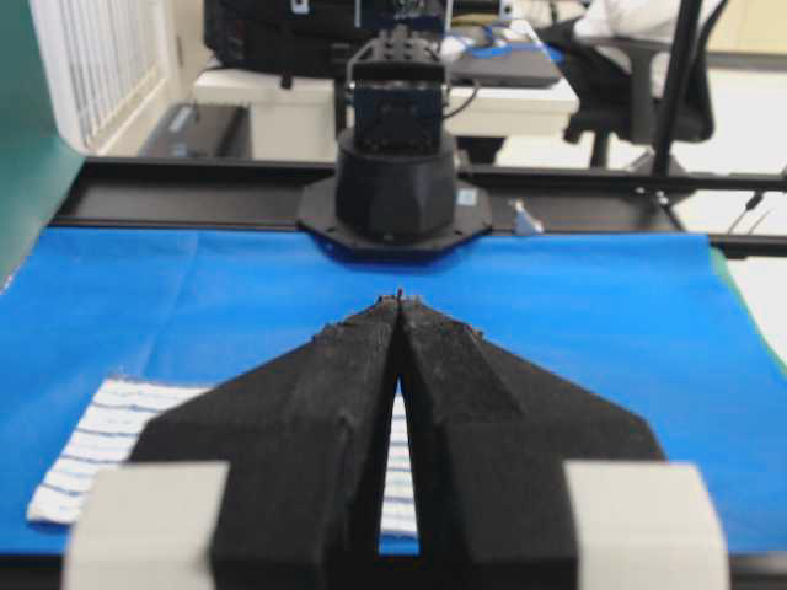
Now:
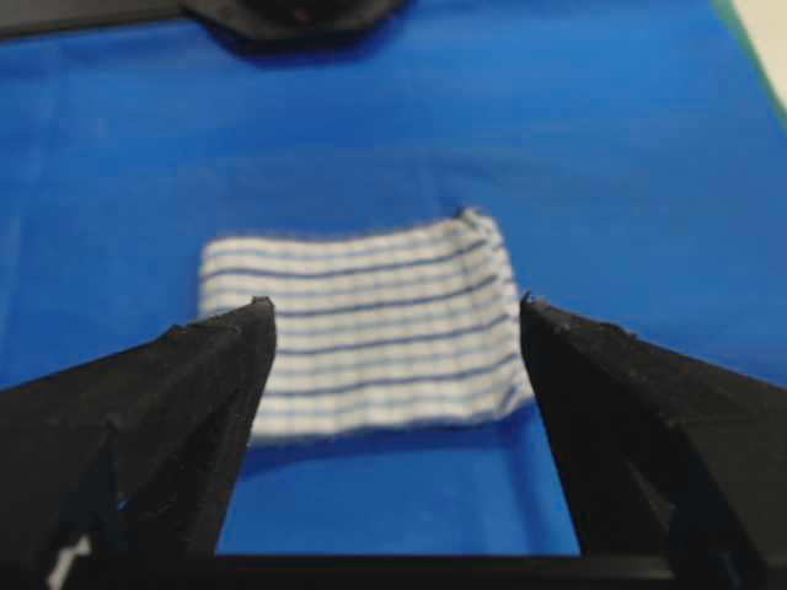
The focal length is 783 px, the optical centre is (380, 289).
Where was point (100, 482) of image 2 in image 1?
on the gripper
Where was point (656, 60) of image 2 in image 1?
[664, 301]
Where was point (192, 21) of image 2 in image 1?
[303, 233]
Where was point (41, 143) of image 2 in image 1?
[173, 297]
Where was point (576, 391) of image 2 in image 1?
on the gripper
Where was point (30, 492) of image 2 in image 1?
on the gripper
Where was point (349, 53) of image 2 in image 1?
[422, 268]
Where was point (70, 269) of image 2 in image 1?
hidden
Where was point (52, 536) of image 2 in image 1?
on the gripper
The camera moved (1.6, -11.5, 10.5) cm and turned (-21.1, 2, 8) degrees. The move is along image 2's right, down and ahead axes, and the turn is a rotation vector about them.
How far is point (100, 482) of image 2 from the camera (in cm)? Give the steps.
Match in image 1: it moves with the camera, so can't triangulate
Estimated depth: about 8.9 cm
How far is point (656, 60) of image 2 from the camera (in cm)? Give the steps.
Match in image 1: (664, 301)
Lens distortion: small
With the camera's turn undone = (664, 301) rotated by (21.1, -2, -8) degrees = (631, -39)
Parallax in y = -39 - 60 = -99 px
Pixels from centre = -39 - 289 = -328 px
Depth = (focal length * move down - pixels from centre * move ahead) / parallax = (783 * (-11.5) - (-328) * 10.5) / (-99) = (-9004.5 - (-3444)) / (-99) = -5560.5 / (-99) = 56.2 cm
